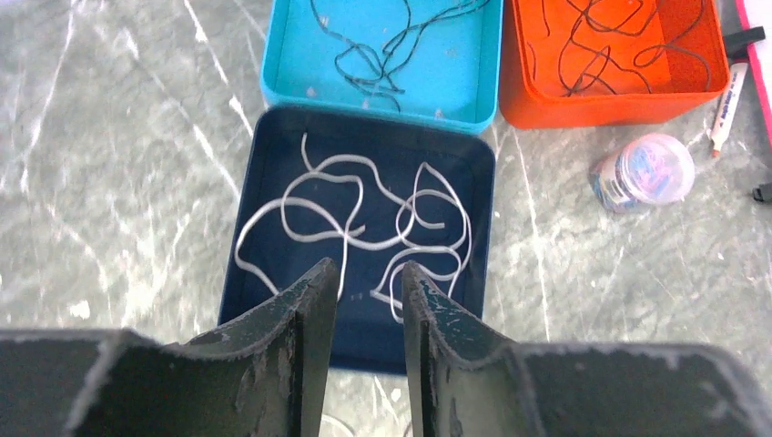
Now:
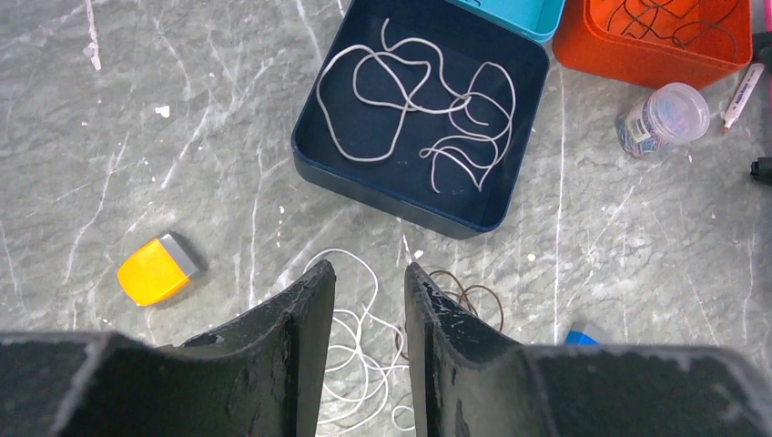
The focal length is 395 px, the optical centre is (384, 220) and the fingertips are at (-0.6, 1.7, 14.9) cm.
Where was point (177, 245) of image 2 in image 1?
out of view
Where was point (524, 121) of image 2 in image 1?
[482, 219]
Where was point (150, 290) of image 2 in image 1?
out of view
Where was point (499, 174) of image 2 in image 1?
[467, 280]
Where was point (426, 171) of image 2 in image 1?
[385, 300]
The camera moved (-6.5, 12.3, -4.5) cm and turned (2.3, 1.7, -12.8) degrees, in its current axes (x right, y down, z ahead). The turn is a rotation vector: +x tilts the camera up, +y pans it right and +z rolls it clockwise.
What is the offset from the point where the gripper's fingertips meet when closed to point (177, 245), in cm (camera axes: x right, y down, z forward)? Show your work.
Same point in image 1: out of view, so can't triangulate
Estimated depth ≈ 30.7 cm
Right of the camera ≈ -16.3 cm
Down from the camera ≈ 1.9 cm
Offset = (right, down, depth) - fingertips = (-16.3, 1.9, 30.7) - (-0.6, 1.7, 14.9) = (-15.7, 0.2, 15.8) cm
Is that point where the fingertips would close? no
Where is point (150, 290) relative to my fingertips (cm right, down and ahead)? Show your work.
Same point in image 1: out of view, so can't triangulate
Estimated depth ≈ 30.0 cm
Right of the camera ≈ -18.0 cm
Down from the camera ≈ 5.4 cm
Offset = (right, down, depth) - fingertips = (-18.0, 5.4, 30.0) - (-0.6, 1.7, 14.9) = (-17.4, 3.7, 15.1) cm
Is that point where the fingertips would close? no
